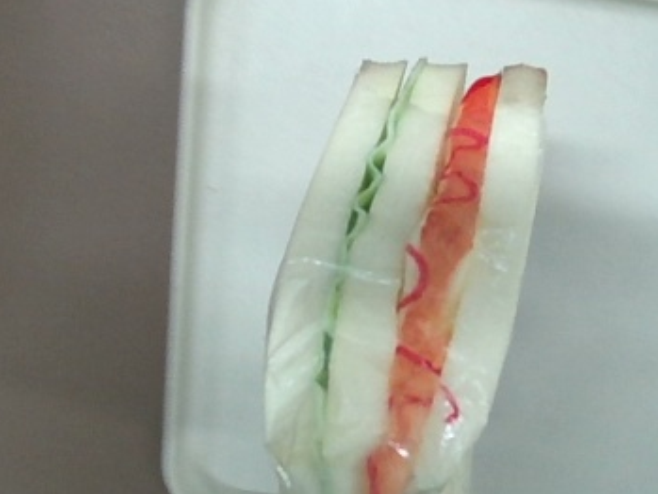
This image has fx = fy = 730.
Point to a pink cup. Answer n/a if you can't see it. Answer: n/a
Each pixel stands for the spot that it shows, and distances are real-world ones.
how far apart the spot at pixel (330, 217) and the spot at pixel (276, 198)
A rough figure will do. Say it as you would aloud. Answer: seventeen centimetres
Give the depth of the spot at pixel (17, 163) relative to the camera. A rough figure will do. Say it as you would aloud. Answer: thirty-three centimetres
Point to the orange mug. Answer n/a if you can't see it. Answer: n/a
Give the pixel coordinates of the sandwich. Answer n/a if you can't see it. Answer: (410, 315)
